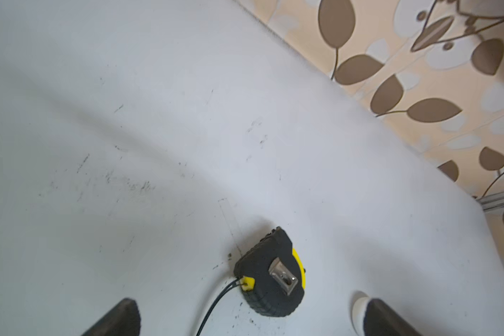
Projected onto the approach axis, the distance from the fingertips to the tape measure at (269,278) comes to 104 mm.
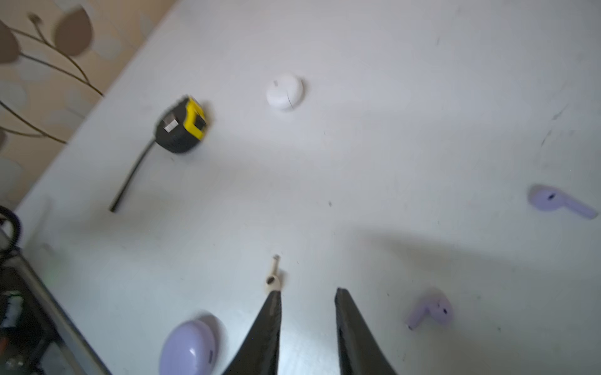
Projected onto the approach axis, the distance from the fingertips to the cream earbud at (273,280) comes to 75 mm.
